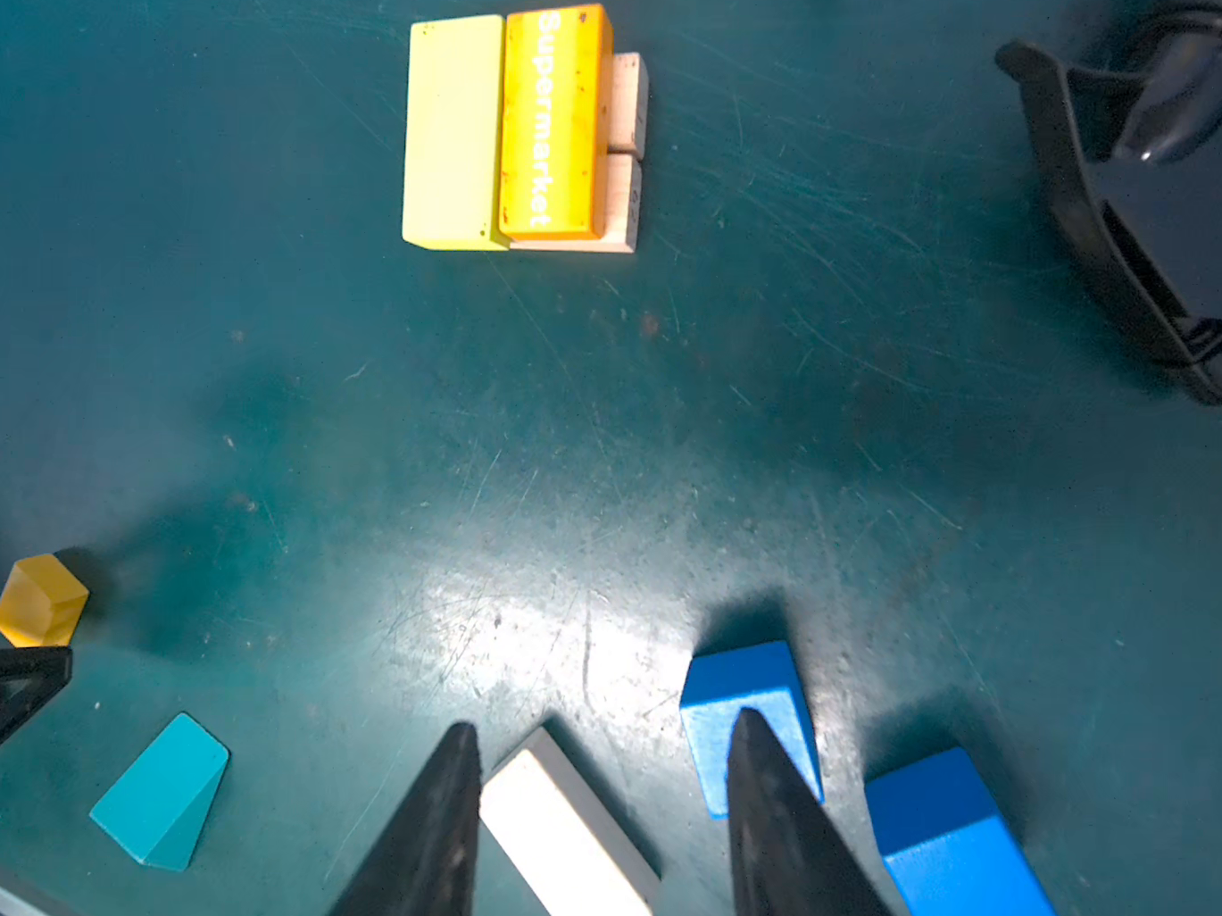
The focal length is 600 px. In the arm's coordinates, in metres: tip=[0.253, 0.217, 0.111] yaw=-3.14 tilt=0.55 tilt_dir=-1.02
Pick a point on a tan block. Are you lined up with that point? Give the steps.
Tan block: at (620, 166)
Where the gripper would land: (676, 575)
Error right in the picture ≈ -0.014 m
Error up in the picture ≈ 0.116 m
Picture right, in the arm's axes = (cos(yaw), sin(yaw)) = (cos(-3.14), sin(-3.14)) = (-1.000, -0.002)
Picture up, in the arm's axes = (-sin(yaw), cos(yaw)) = (0.002, -1.000)
Move = error right × picture right + error up × picture up = -0.014 × (-1.000, -0.002) + 0.116 × (0.002, -1.000) = (0.014, -0.116) m
Goal = tip + move = (0.253, 0.217) + (0.014, -0.116) = (0.267, 0.101) m
Distance to move = √(0.014² + (-0.116)²) = 0.117 m
Lined up (within 0.02 m)? 0.117 ≥ 0.02, so no
